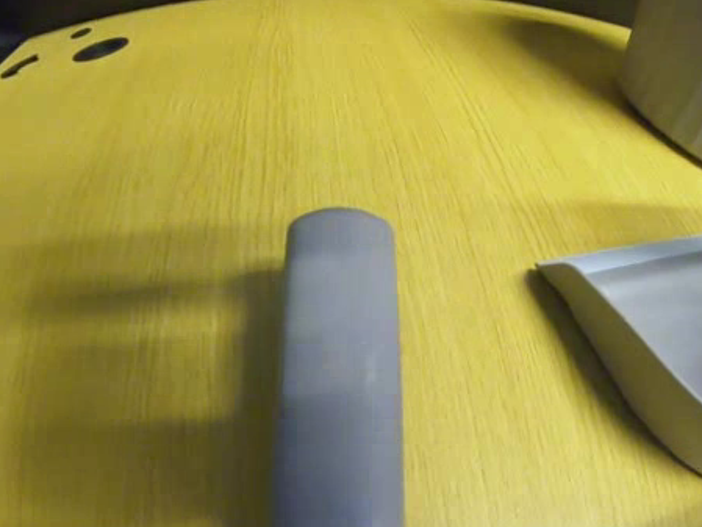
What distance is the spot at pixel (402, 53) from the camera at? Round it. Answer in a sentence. The distance from the camera to the spot at pixel (402, 53) is 40 cm.
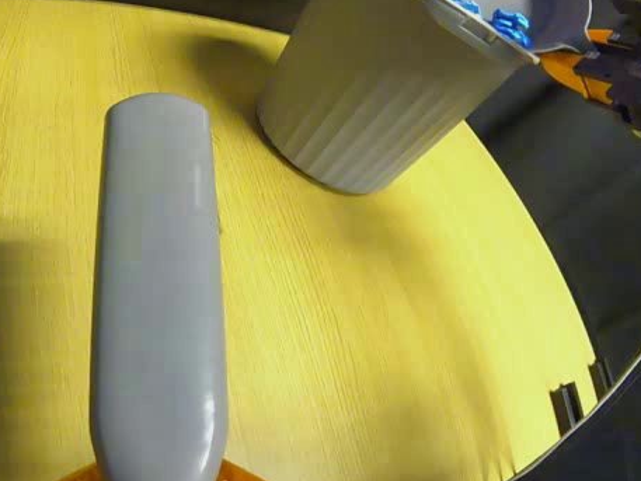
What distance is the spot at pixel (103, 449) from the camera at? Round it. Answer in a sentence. The distance from the camera to the spot at pixel (103, 449) is 9 cm.
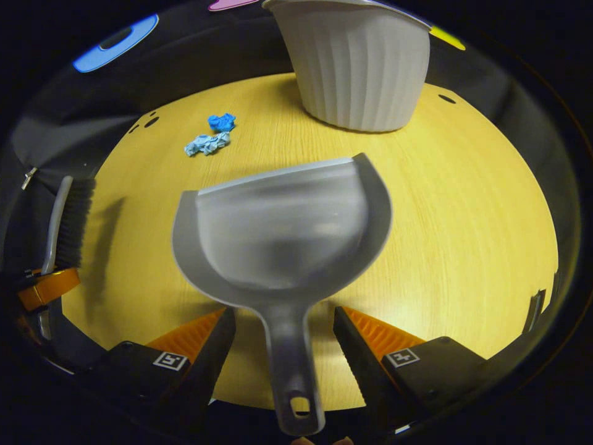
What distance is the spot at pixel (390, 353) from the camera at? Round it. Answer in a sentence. The distance from the camera to the spot at pixel (390, 353) is 7 cm.
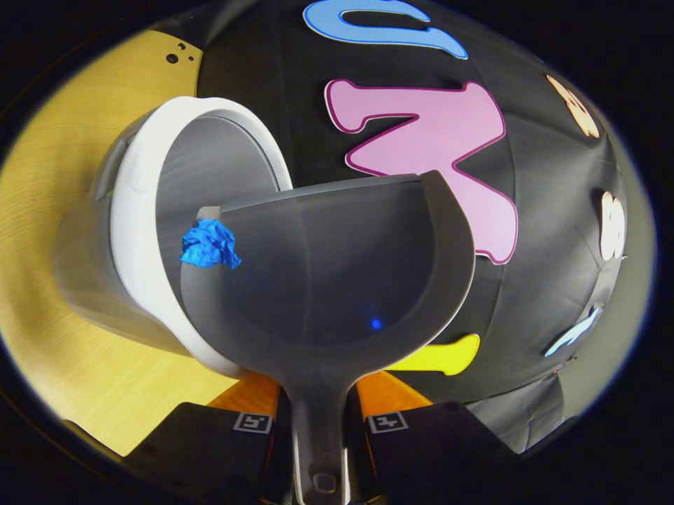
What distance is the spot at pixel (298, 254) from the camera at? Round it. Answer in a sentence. The distance from the camera to the spot at pixel (298, 254) is 16 cm.
